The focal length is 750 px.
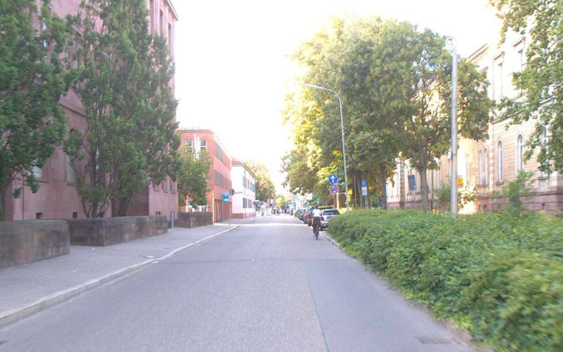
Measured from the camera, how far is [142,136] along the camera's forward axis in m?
36.1

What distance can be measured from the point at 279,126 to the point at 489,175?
2037 cm

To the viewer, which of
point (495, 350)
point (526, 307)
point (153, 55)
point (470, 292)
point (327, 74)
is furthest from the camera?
point (327, 74)

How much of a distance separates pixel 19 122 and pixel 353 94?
52.0 feet

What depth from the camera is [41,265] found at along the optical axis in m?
19.5

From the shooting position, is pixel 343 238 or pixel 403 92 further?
pixel 343 238

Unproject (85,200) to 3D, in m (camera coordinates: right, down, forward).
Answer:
(-8.36, 1.01, 32.10)

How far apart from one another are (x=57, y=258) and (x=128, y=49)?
1235 cm

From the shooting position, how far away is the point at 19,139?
19.5 m

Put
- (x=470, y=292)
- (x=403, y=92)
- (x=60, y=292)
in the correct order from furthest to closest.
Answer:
(x=403, y=92) → (x=60, y=292) → (x=470, y=292)

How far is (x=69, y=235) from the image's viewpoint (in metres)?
23.5

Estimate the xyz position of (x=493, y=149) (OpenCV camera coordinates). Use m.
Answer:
(18.40, -2.19, 64.46)

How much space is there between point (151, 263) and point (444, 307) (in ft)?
45.4

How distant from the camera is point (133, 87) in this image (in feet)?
118

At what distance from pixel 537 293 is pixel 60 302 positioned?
29.6 feet

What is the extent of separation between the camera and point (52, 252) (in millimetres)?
21754

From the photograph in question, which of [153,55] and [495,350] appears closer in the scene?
[495,350]

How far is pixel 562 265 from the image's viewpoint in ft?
24.4

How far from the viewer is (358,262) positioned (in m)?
21.6

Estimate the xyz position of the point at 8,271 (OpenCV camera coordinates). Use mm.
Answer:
(-6441, 2158, 17705)

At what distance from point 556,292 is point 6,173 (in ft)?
52.9

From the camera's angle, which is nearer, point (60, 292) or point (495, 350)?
point (495, 350)

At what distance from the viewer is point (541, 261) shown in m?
7.95
